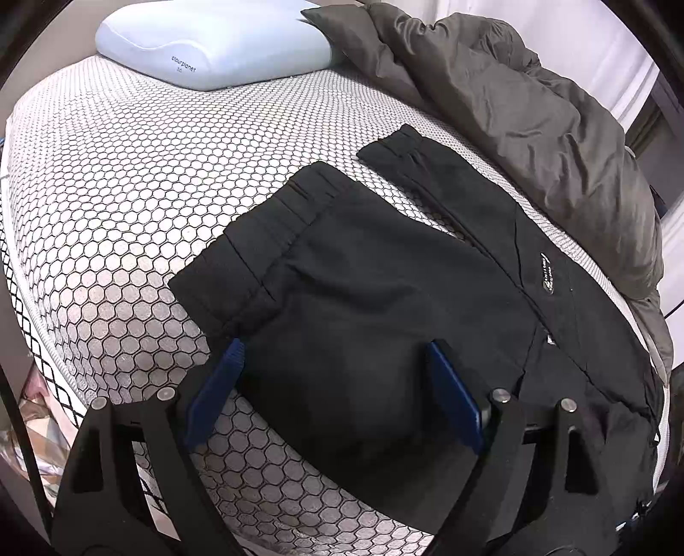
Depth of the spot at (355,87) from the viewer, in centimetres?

38.1 cm from the camera.

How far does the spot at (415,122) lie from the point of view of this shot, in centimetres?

Around 36.0 cm.

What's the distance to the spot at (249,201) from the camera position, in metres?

Close to 0.158 m.

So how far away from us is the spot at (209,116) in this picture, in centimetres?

19.7 cm or so.

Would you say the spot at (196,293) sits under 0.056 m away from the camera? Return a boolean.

false

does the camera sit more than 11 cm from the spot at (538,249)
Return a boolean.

true

